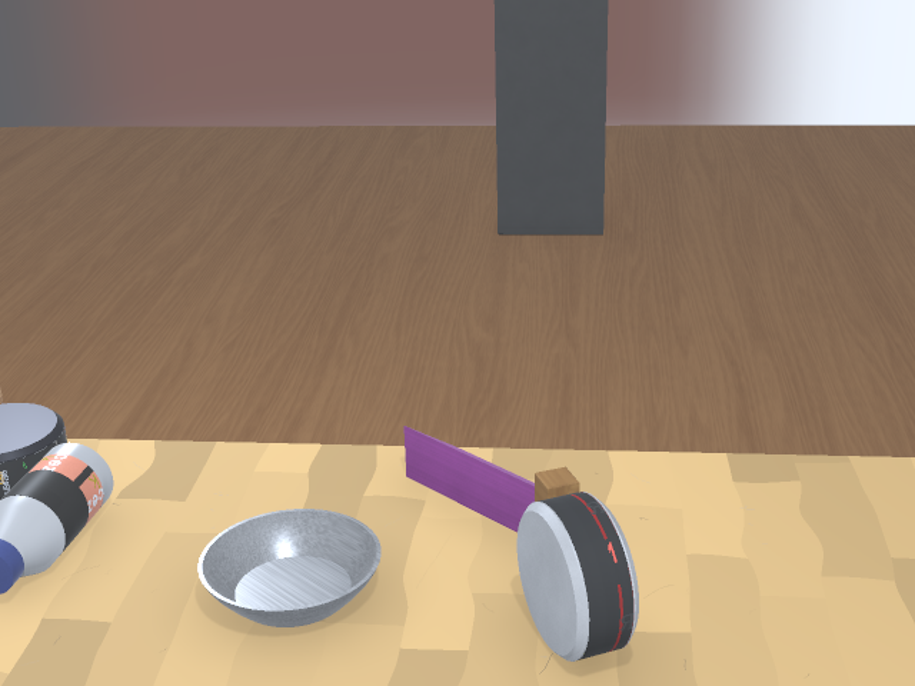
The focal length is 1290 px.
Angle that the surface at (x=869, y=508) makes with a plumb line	90°
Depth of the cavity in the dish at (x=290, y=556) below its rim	22 mm
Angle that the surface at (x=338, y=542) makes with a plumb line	40°
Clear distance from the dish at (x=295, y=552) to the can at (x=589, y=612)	80 mm
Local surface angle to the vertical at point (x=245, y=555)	41°
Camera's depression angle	24°
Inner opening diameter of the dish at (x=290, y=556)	100 mm
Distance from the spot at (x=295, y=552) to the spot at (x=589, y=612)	214 mm
